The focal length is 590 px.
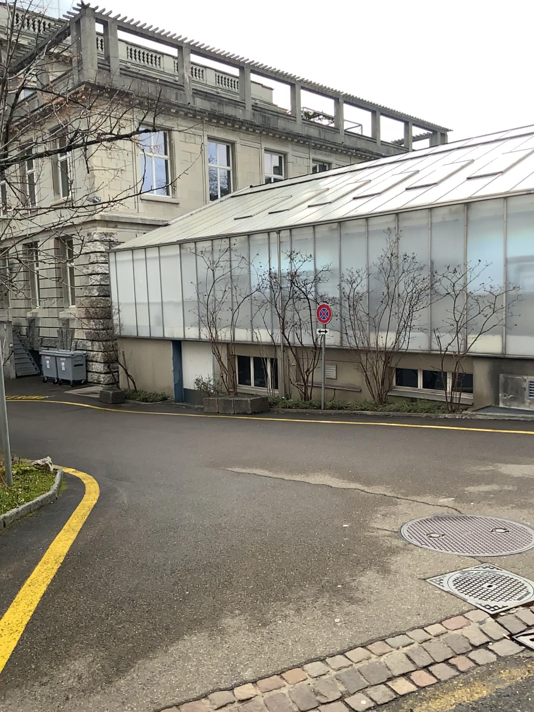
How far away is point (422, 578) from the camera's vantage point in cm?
348

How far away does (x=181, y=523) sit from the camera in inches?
185

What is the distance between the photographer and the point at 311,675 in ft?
8.36

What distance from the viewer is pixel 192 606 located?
320cm

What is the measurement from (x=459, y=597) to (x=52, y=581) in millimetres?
2379

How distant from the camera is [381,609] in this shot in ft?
10.2

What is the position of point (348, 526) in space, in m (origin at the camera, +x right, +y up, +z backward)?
(0.62, -1.34, -4.48)

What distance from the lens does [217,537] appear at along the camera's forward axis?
4352mm

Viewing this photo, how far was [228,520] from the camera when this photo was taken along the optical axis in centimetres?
475

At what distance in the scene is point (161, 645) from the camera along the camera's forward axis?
9.22 feet

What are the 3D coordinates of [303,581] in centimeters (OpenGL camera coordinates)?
(22, -138, -350)

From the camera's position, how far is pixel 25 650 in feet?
9.23

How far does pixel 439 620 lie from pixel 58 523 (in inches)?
121

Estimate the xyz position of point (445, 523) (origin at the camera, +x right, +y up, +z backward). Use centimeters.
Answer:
(135, -132, -446)
